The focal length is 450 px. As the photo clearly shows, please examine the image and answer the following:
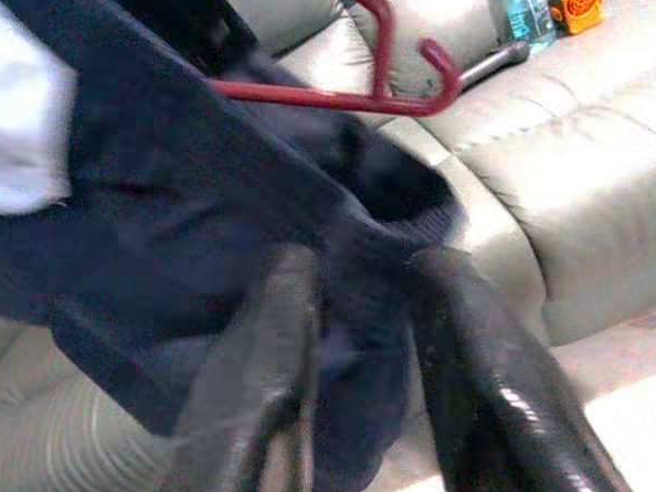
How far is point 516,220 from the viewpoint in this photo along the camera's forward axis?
1.973 ft

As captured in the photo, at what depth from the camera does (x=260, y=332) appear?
65mm

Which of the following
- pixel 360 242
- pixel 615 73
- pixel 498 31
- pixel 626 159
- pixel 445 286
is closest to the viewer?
pixel 445 286

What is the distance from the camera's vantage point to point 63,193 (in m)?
0.154

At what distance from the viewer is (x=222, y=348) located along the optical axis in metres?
0.064

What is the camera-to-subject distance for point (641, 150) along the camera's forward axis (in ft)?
1.904

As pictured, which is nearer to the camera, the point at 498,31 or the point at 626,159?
the point at 626,159

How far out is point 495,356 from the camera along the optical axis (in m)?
0.060

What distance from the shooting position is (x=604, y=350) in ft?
2.716

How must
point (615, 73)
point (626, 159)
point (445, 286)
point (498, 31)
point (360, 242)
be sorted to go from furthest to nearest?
point (498, 31), point (615, 73), point (626, 159), point (360, 242), point (445, 286)

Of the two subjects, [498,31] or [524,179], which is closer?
[524,179]

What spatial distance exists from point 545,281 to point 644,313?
34.9 cm

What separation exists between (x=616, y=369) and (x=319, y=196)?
2.940 ft

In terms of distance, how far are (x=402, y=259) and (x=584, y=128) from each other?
0.670 metres

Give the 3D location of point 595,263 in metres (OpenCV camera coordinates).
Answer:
(0.378, 0.024, 0.624)

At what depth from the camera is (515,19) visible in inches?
36.49

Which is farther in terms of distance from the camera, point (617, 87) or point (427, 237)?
point (617, 87)

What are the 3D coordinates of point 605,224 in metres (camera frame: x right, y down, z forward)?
(0.369, -0.029, 0.587)

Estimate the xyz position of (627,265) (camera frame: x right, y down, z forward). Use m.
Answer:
(0.442, 0.028, 0.650)

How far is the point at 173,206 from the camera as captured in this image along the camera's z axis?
0.443 feet

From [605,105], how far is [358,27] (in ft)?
1.860

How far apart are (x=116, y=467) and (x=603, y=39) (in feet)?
3.631

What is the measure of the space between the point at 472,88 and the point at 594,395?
2.043ft
